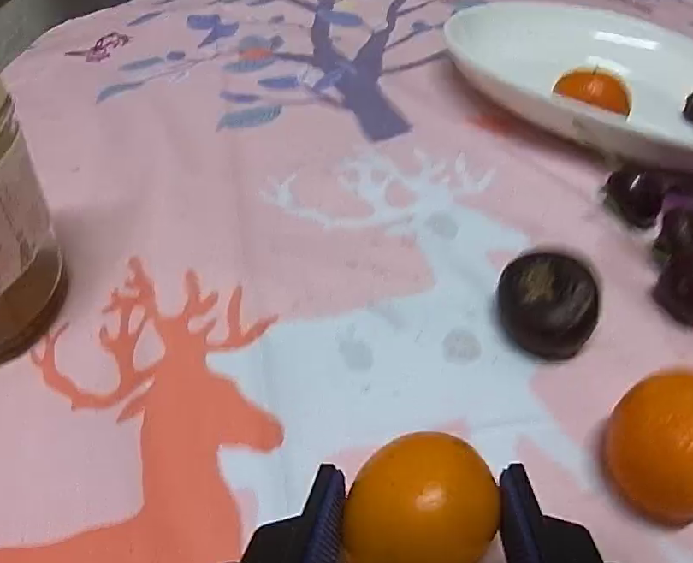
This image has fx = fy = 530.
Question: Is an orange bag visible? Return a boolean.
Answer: false

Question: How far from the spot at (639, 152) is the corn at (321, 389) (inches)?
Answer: no corn in view

